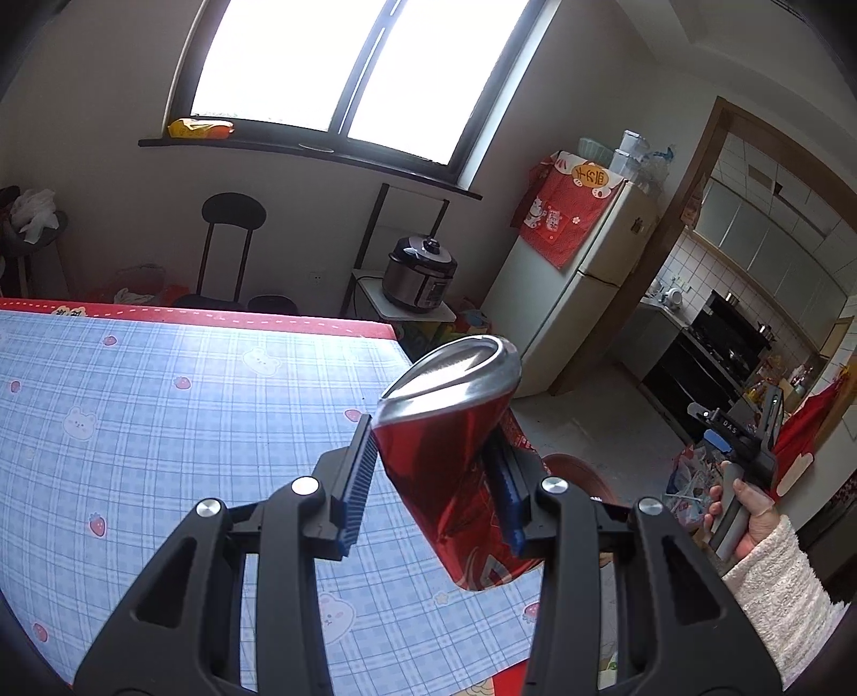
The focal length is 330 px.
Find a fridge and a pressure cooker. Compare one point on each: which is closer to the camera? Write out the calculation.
Fridge: at (546, 310), depth ≈ 158.1 cm
Pressure cooker: at (421, 269), depth ≈ 125.9 cm
Compare the depths: 125.9 < 158.1
Closer: pressure cooker
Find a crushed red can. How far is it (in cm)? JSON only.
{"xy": [433, 421], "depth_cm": 8.9}
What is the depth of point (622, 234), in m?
1.322
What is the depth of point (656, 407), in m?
2.677
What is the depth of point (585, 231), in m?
1.358
